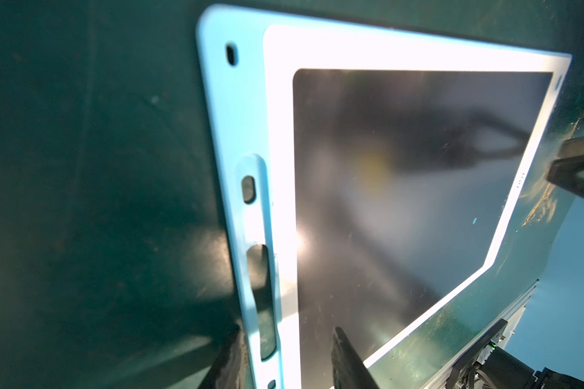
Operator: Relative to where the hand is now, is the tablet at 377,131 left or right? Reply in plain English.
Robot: Easy: right.
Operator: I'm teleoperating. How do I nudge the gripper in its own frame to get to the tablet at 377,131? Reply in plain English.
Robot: Shift 0.037 m to the right, 0.070 m up and 0.033 m forward.
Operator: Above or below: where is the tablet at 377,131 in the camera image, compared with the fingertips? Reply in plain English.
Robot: The tablet at 377,131 appears above the fingertips in the camera image.
